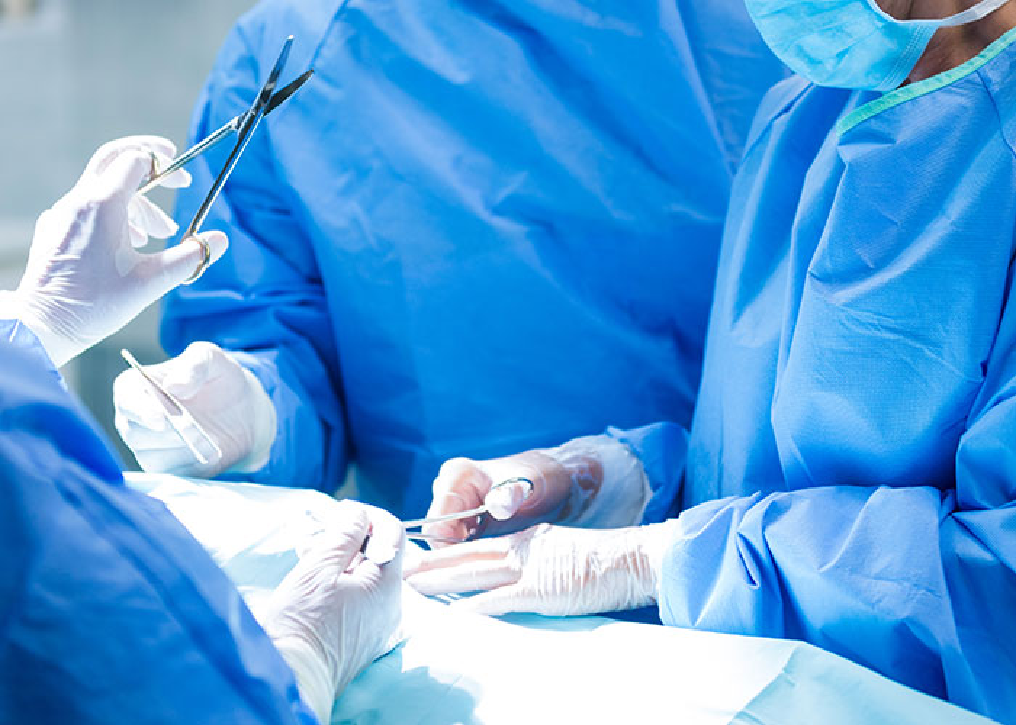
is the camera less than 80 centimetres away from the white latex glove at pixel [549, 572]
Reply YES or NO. NO
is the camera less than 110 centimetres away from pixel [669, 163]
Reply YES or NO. NO
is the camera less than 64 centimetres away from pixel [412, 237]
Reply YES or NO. NO
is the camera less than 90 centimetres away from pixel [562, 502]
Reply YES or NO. NO
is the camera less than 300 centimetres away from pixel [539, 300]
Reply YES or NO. YES
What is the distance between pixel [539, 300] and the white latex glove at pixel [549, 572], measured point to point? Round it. 0.34 metres
